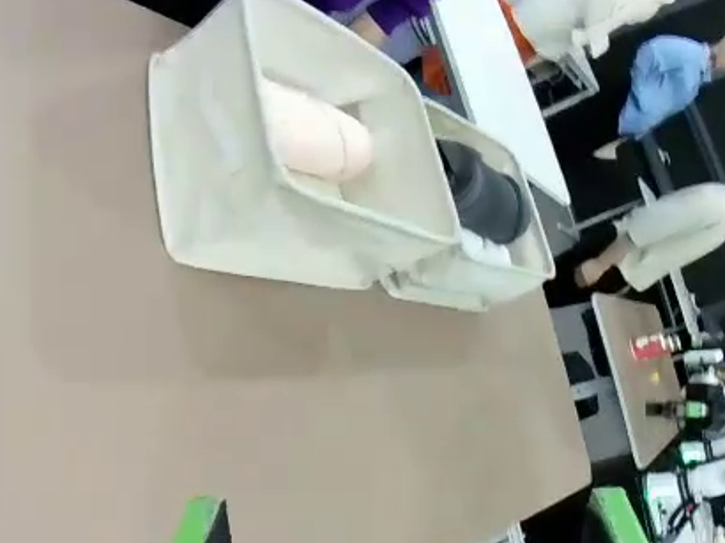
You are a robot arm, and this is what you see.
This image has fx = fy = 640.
Distance to the surface at (552, 430) exceeds distance to the pink towel at (317, 137) by how much? (Unit: metres) 0.380m behind.
How far is the grey towel at (485, 191) from where the picture was taken? (Unit: metres) 0.772m from the camera.
I'd like to know which is nearer the camera: the surface at (669, 351) or the surface at (283, 243). It looks like the surface at (283, 243) is nearer.
